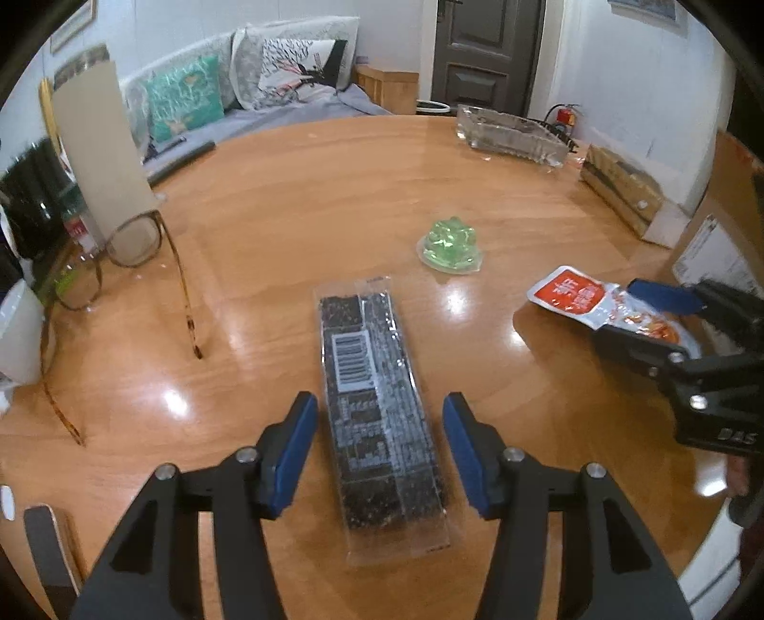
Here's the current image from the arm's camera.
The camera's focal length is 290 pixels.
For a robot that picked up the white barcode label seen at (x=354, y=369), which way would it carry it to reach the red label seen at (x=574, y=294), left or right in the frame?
right
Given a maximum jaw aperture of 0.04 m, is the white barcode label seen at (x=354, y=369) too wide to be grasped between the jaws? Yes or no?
no
